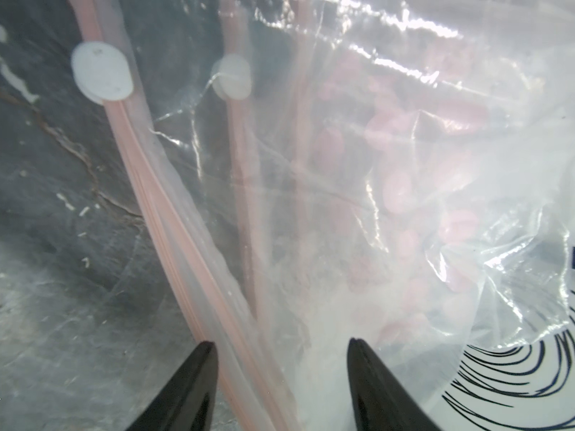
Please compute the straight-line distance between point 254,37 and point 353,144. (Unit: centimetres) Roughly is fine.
about 6 centimetres
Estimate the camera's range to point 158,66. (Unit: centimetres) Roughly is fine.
about 9 centimetres
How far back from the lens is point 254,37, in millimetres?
about 99 millimetres
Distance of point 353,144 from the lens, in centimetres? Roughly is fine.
about 11 centimetres
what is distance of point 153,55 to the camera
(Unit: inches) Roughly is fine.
about 3 inches
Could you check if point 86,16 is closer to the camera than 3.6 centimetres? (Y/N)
N
